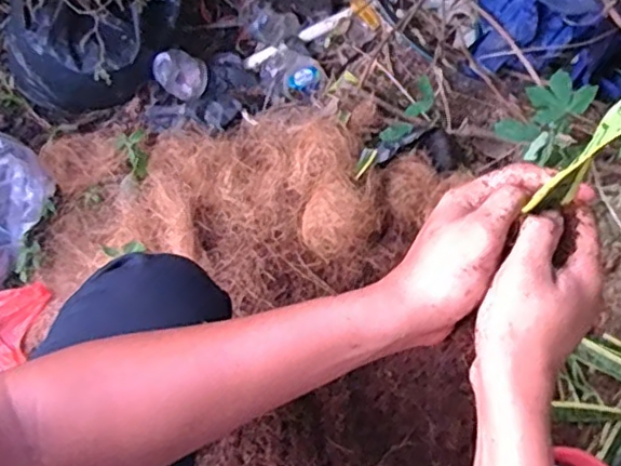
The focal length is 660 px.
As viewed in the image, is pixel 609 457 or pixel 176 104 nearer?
pixel 609 457

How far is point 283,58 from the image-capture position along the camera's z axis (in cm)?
113.4

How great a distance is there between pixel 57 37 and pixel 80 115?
0.173 metres

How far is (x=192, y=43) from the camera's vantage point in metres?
1.170

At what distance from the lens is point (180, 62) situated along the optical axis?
1114mm

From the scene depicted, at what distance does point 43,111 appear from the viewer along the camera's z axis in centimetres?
115.6

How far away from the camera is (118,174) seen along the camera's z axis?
1043 mm

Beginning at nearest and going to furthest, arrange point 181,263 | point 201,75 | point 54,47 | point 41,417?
point 41,417 < point 181,263 < point 54,47 < point 201,75

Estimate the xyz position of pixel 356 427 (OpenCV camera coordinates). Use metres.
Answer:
(0.062, 0.262, 0.887)

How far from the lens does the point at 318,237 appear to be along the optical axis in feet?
3.126

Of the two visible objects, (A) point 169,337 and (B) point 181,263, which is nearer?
(A) point 169,337

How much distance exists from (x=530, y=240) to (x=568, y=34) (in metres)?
0.757

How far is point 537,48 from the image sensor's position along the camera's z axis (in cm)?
102.3

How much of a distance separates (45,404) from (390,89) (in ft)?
2.919

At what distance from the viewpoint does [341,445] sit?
0.861 meters

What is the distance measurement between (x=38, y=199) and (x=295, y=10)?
542mm

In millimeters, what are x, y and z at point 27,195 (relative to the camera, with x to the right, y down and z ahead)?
(-432, -58, 1002)

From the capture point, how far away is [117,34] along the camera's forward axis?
99.4cm

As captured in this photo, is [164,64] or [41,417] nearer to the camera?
[41,417]

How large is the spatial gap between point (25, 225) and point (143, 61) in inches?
13.25

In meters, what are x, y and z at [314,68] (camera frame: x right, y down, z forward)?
(0.007, -0.280, 1.121)

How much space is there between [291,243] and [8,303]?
0.431 m

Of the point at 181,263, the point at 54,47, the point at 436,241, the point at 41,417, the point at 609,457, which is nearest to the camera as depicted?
the point at 41,417
